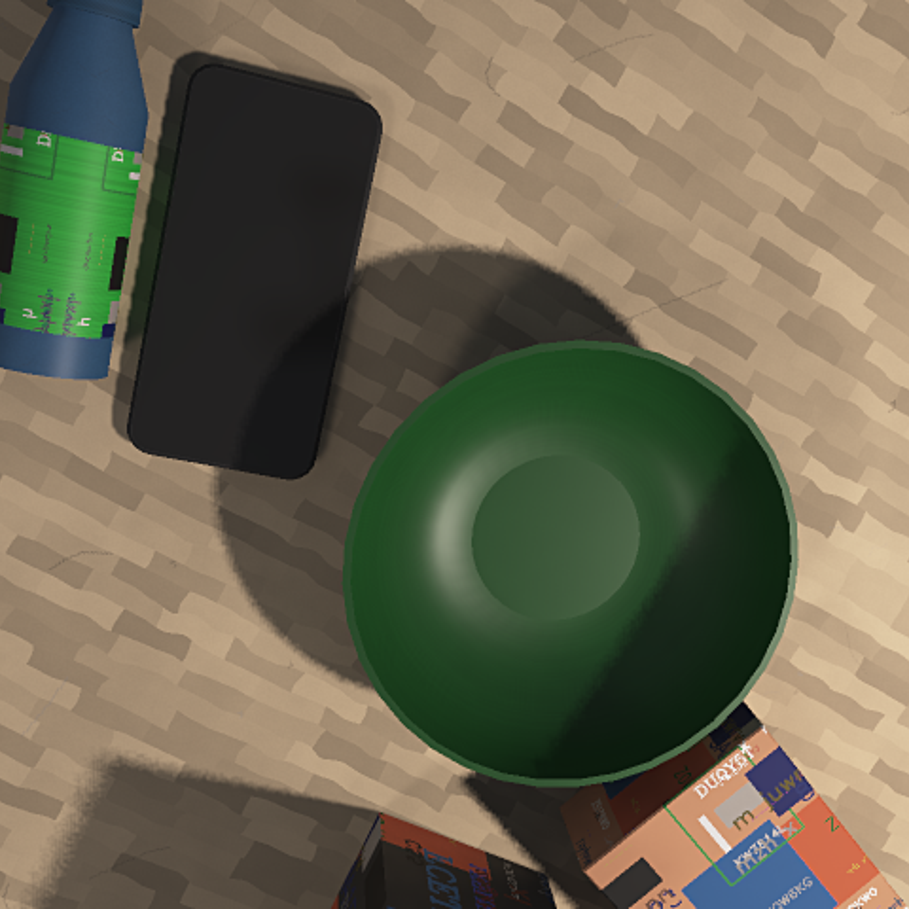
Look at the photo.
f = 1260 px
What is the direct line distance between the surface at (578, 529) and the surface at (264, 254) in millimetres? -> roughly 166mm
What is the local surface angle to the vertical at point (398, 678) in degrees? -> roughly 23°
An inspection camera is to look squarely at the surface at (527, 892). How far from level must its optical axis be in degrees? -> roughly 0°
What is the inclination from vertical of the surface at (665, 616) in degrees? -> roughly 57°
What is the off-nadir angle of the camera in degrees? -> roughly 13°
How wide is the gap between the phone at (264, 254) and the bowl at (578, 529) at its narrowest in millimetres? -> roughly 33mm
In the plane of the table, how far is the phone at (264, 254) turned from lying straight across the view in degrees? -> roughly 78°
